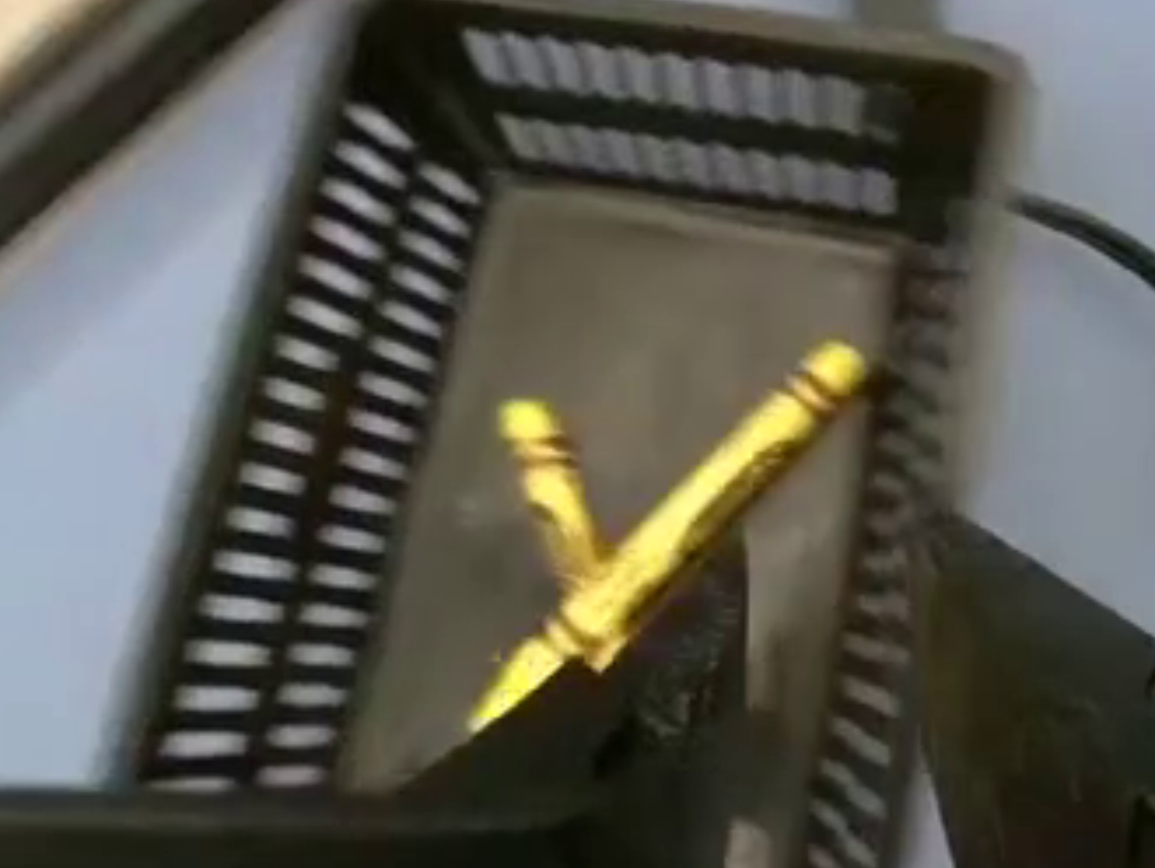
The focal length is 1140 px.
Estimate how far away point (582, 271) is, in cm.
22.4
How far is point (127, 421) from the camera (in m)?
0.23
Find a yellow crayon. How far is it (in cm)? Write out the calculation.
Position in the image: (526, 421)
Edge pixels: (522, 402), (583, 577)
Size in the image = √((583 − 522)² + (577 − 402)²) = 185 px
Physical size ≈ 3.5 cm
Depth = focal length × physical size / size in the image = 1140 × 3.5 / 185 = 21.6 cm
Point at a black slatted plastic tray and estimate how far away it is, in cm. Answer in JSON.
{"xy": [635, 194], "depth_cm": 22.4}
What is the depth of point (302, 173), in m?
0.18
